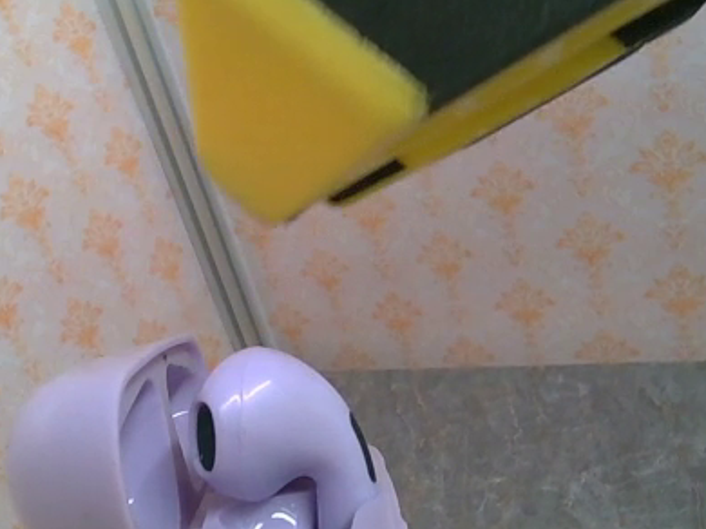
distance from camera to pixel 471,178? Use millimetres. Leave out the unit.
700
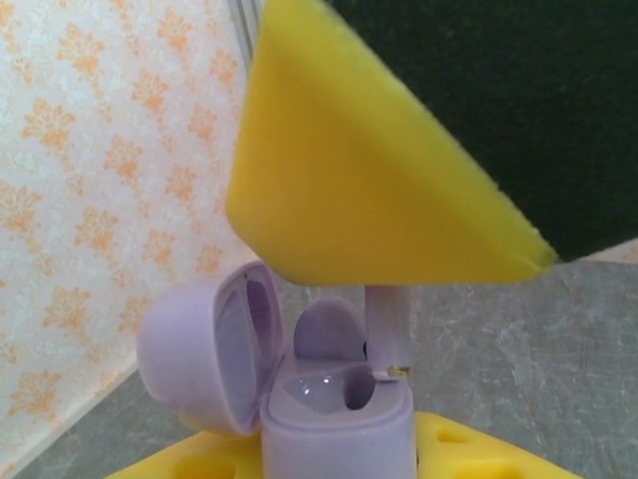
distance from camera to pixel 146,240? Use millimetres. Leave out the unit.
641
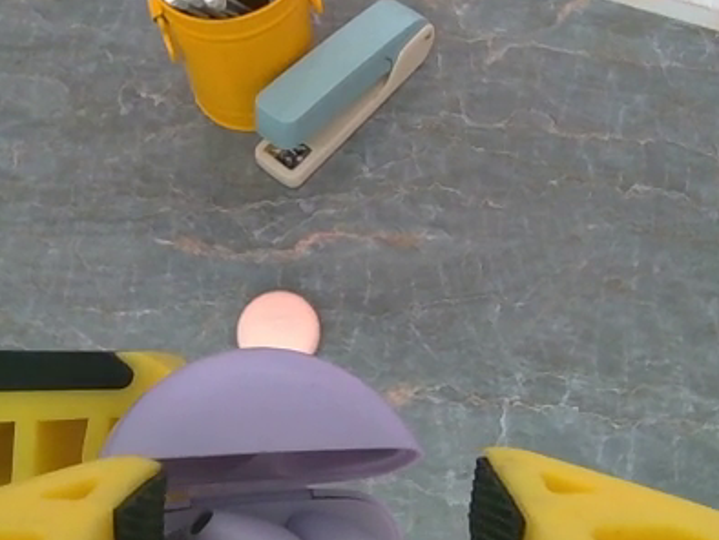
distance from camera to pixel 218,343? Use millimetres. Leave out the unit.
439
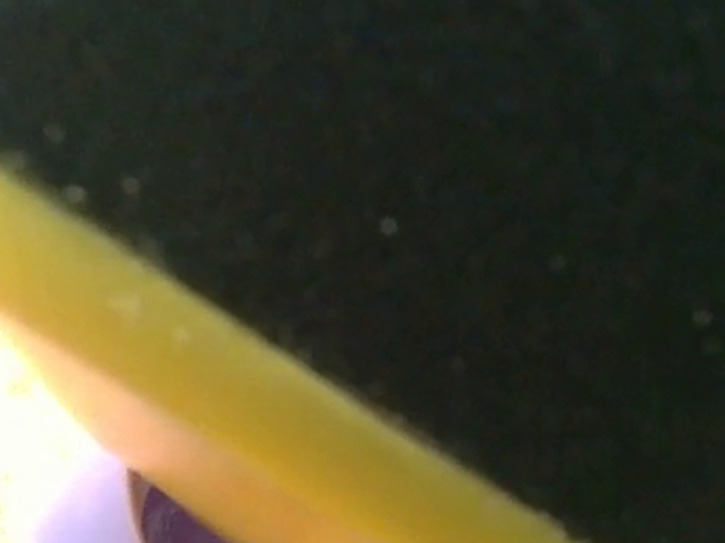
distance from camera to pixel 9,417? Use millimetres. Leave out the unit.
575
